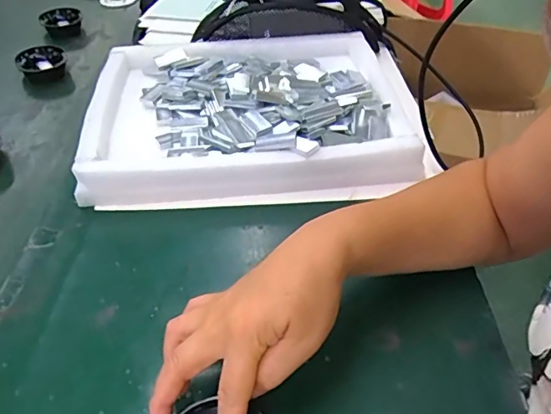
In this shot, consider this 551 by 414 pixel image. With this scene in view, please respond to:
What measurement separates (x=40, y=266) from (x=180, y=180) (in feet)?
0.487

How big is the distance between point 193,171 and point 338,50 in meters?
0.325

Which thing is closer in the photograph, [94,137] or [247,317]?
[247,317]

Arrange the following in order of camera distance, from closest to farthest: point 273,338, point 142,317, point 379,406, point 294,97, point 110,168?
point 273,338 → point 379,406 → point 142,317 → point 110,168 → point 294,97

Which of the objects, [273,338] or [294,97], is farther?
[294,97]

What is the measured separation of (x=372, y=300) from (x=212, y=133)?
25.0 cm

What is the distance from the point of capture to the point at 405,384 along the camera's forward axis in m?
0.359

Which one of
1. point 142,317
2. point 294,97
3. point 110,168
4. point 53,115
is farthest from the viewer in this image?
point 53,115

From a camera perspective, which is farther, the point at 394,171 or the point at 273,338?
the point at 394,171

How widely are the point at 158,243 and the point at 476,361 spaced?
0.934 ft

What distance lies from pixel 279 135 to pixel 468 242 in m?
0.214

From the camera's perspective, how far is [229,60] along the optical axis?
0.650 meters

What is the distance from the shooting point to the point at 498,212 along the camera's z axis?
1.275 feet

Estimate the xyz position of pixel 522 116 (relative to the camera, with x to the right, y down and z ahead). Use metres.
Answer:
(0.636, -0.234, 1.264)

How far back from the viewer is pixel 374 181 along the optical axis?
512mm

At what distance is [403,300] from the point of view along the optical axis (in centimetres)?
40.2

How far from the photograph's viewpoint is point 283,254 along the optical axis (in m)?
0.336

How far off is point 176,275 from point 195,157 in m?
0.124

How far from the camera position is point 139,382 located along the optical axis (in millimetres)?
355

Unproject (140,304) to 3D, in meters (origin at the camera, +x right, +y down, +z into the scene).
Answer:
(-0.112, 0.081, 0.408)

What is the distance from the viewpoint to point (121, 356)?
371 mm

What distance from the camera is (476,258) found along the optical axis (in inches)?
16.03

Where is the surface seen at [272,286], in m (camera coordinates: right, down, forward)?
(-0.002, 0.050, 0.314)
